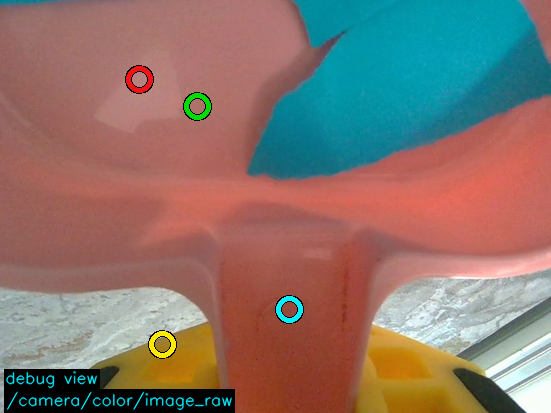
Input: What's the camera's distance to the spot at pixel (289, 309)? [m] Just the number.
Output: 0.058
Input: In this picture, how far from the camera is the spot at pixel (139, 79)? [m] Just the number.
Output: 0.074
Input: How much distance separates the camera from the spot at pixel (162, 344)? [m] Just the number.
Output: 0.072
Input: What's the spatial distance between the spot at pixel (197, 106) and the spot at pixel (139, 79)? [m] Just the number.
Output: 0.014
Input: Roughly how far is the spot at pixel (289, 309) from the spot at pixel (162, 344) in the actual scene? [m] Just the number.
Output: 0.032
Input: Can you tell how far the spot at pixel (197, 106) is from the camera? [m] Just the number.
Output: 0.076
